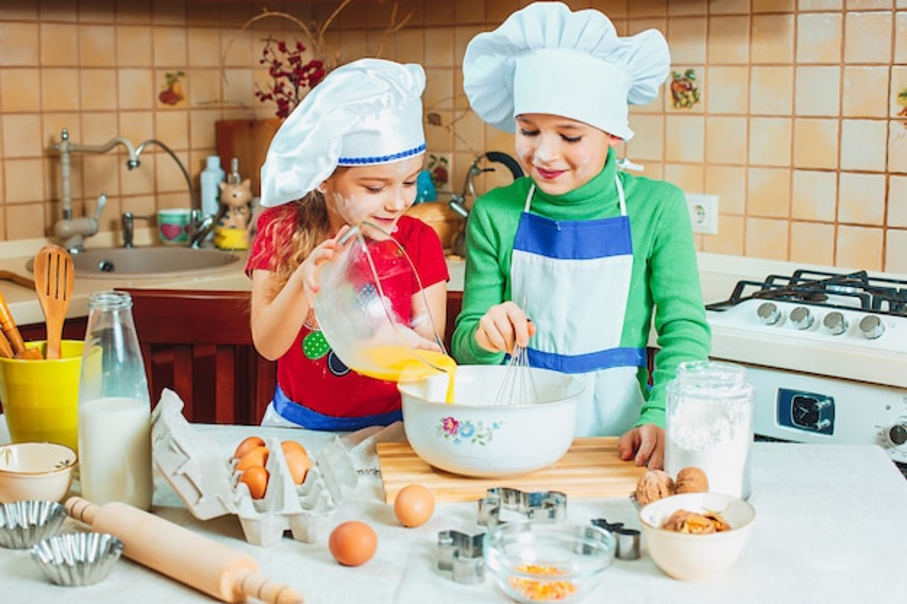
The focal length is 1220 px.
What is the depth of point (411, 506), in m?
1.229
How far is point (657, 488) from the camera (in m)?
1.196
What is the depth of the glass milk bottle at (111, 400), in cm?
126.7
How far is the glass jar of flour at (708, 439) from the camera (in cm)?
124.6
